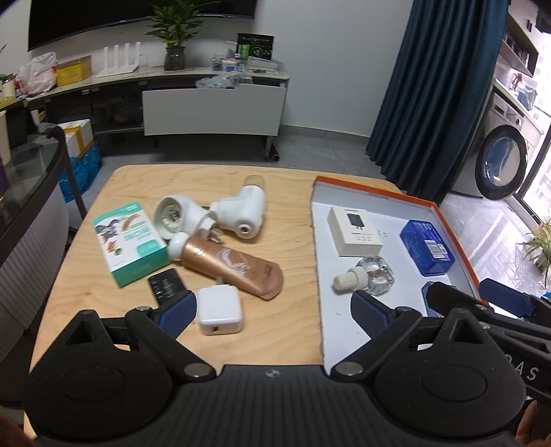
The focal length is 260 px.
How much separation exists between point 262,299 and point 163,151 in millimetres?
1236

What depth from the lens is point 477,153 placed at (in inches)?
49.86

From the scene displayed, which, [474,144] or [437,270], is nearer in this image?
[437,270]

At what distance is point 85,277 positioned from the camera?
0.789 ft

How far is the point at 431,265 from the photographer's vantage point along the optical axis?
31.0 cm

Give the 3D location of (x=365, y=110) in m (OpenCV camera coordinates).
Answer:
(0.626, -0.847, 1.519)

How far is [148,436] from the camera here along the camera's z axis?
35mm

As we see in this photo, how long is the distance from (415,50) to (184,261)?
1595 mm

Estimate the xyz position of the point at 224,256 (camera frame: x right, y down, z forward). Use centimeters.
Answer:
(-5.3, 2.3, 26.9)

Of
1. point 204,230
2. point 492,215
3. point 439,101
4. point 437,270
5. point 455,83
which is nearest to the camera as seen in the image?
point 204,230

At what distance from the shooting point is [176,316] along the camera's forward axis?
0.358 feet

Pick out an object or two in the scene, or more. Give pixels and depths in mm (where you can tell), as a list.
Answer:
- glass side table (24, 179)
- orange-rimmed white box tray (348, 335): 247 mm
- white charger box (354, 230): 329 mm
- white charger cube (219, 309): 221 mm
- copper tube (229, 264): 267 mm
- black remote (167, 285): 236 mm

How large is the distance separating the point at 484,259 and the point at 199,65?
1910mm

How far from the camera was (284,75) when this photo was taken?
1077mm

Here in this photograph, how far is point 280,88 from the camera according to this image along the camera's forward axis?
94.6 centimetres

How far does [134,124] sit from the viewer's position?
1031 millimetres

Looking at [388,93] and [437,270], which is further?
[388,93]

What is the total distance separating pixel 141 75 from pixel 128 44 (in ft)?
1.118
